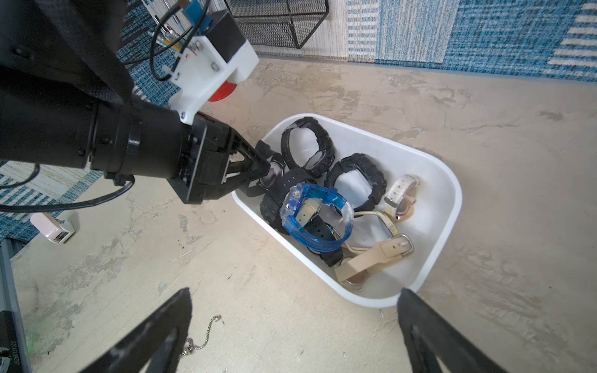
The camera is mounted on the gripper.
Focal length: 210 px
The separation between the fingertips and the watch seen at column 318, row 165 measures 0.219m.
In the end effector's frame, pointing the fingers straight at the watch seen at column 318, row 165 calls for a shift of 0.031m right and 0.021m down.
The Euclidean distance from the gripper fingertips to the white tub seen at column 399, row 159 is 0.216m.
